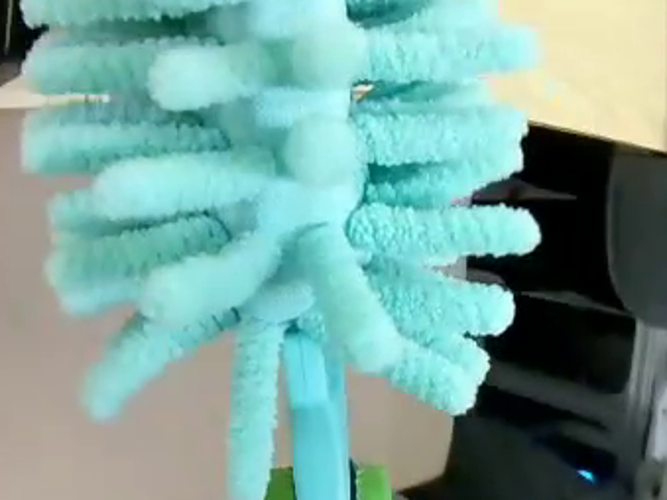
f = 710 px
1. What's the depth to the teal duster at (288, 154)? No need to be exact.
4in.
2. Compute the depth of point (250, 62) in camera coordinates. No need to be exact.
4in.
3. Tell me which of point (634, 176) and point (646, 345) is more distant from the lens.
Point (646, 345).
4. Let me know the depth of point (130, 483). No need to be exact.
23in.
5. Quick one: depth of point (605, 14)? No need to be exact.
15in.
